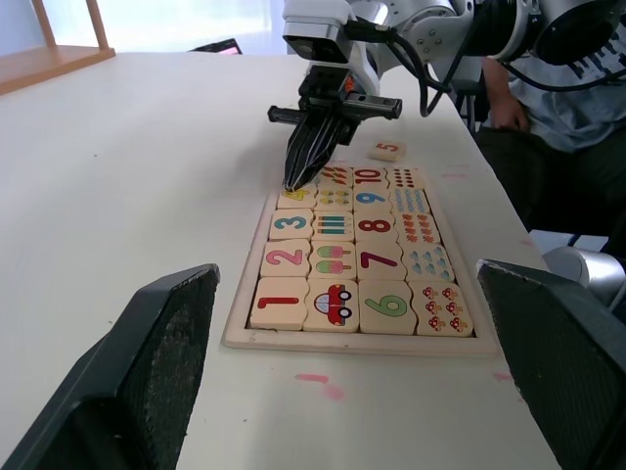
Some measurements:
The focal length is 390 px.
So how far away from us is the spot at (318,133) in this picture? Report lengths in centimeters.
30.7 cm.
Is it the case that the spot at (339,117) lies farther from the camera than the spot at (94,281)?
Yes.
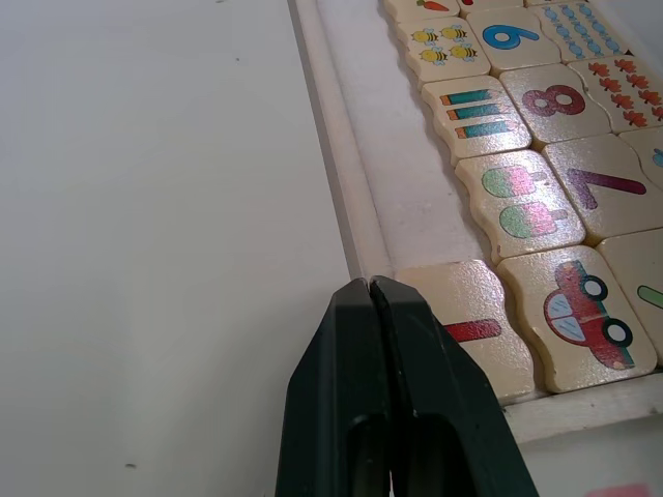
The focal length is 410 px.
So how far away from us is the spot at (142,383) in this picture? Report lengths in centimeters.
10.0 cm.
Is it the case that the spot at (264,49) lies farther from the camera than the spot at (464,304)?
Yes.
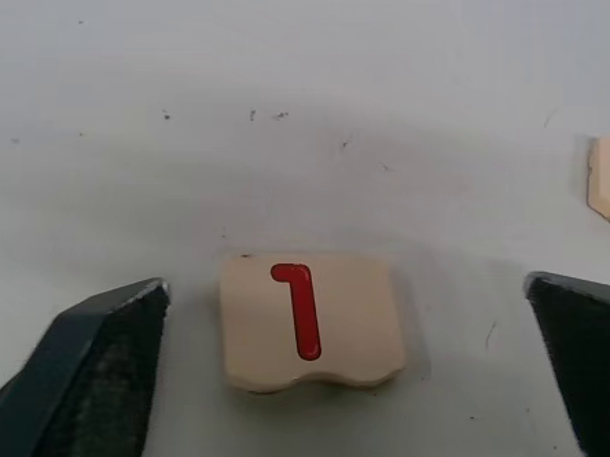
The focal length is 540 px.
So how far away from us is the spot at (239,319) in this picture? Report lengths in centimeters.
11.0 cm.
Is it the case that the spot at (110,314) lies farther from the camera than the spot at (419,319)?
No.
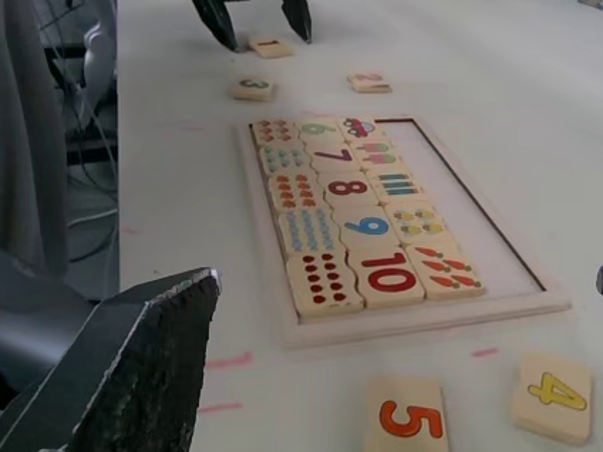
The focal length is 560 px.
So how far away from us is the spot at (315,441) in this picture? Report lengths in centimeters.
18.0 cm.
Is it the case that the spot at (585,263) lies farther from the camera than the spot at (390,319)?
Yes.
